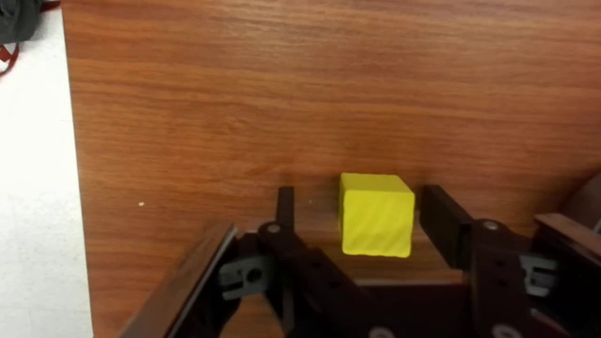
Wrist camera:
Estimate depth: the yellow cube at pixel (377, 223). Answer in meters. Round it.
approximately 0.15 meters
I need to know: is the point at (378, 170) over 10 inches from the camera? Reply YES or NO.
NO
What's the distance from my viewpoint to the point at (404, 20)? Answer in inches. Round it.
approximately 6 inches
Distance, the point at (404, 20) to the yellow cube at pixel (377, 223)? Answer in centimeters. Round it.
approximately 9 centimeters
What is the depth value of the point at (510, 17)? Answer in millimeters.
approximately 155 millimeters
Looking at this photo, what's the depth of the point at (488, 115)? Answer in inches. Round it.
approximately 7 inches
